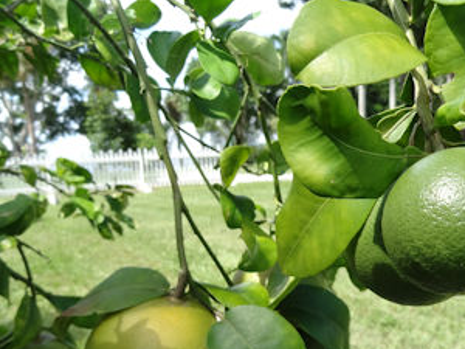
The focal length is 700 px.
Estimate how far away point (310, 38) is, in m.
0.448
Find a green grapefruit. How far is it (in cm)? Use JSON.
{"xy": [462, 222], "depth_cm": 44.3}
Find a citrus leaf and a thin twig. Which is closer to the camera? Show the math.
Citrus leaf: at (347, 44), depth ≈ 44.2 cm
Thin twig: at (206, 245), depth ≈ 60.5 cm
Depths: 44.2 < 60.5
Closer: citrus leaf
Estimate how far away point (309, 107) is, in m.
0.414
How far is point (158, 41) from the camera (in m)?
0.843
